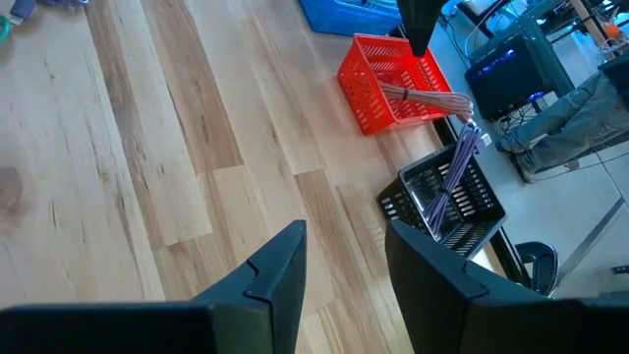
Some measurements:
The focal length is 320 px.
gripper line to the blue basket at x=337, y=18, vertical (wrist cam)	up 10.2 centimetres
camera-to-blue basket at x=337, y=18 distance	39.0 centimetres
lateral correction for the black basket at x=475, y=216	right 19.0 centimetres
